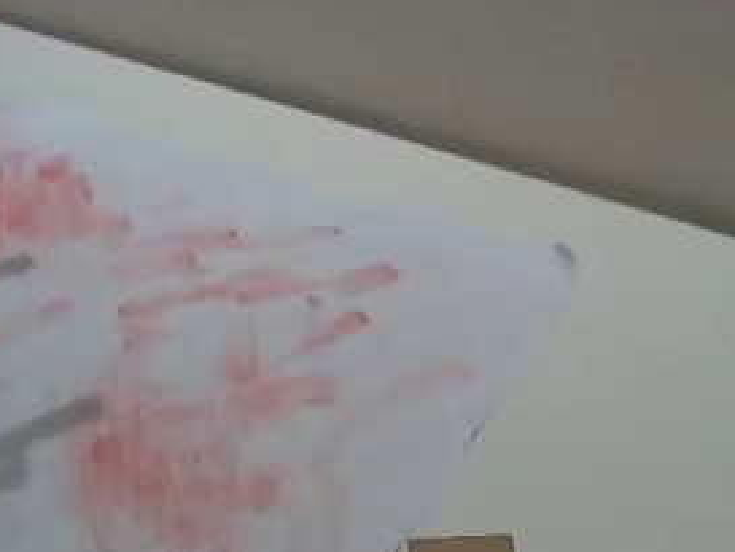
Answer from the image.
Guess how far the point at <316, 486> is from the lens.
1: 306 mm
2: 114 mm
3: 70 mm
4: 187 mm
1
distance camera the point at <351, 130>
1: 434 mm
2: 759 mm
1
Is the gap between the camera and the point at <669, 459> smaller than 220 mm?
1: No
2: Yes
1
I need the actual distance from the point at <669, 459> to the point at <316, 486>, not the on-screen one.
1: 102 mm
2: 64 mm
1
